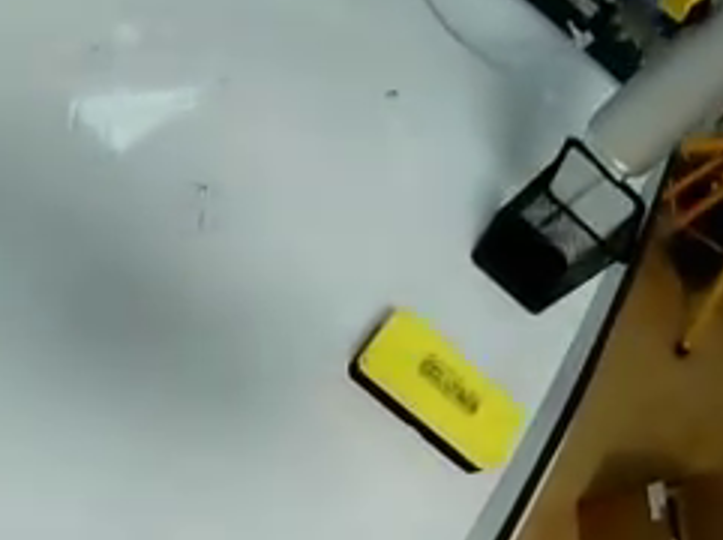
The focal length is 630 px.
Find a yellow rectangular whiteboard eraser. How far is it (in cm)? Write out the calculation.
Position in the image: (403, 367)
Opposite edges: (372, 335), (510, 450)
Size in pixels = sqrt((510 - 372)**2 + (450 - 335)**2) = 180 px
Actual size ~ 11.4 cm
Distance = focal length * actual size / size in pixels = 630 * 11.4 / 180 = 39.9 cm
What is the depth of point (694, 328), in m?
1.697
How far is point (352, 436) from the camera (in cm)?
37.6
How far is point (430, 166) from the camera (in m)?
0.487
